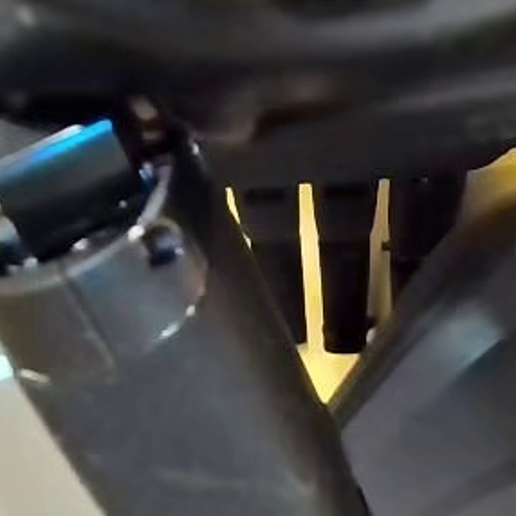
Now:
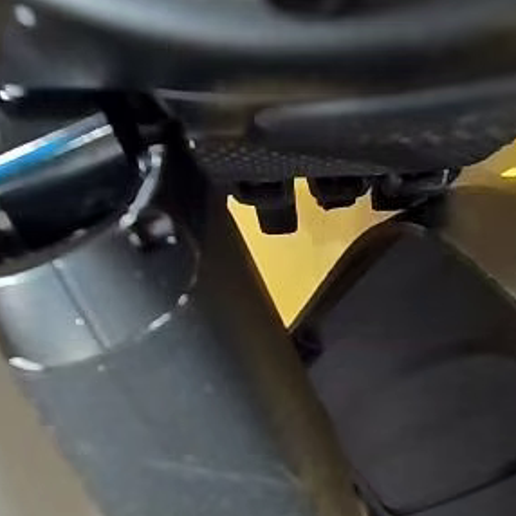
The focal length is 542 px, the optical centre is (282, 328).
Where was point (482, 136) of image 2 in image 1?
on the gripper
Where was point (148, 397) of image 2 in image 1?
moved
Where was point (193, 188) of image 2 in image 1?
on the gripper
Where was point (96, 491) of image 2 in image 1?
on the gripper
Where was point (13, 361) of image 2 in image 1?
on the gripper
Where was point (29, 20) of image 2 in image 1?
on the gripper
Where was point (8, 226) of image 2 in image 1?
on the gripper
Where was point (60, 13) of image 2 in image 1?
on the gripper
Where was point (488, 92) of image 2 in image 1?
on the gripper
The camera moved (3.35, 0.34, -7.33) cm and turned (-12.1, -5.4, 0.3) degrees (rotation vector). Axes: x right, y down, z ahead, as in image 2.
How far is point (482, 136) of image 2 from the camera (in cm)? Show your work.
In image 1: it moves with the camera, so can't triangulate
Depth ~ 6.3 cm
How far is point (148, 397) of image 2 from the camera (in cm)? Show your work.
In image 1: it moved, so can't triangulate
Depth ~ 5.5 cm
